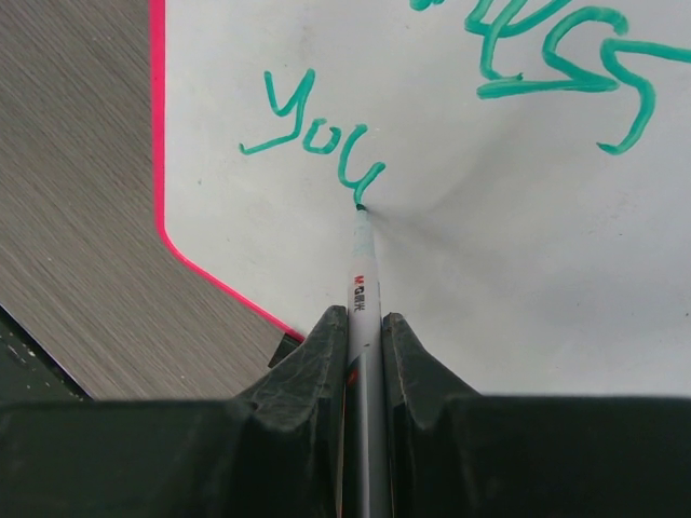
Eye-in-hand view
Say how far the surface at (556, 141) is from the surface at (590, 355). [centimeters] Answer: 9.3 centimeters.
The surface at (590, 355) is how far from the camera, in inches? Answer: 6.9 inches.
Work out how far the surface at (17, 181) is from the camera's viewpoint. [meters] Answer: 0.311 meters.
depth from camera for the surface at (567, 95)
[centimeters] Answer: 11.9 centimeters.
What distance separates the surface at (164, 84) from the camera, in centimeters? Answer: 18.6 centimeters.
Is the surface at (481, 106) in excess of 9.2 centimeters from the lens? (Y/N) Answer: Y.
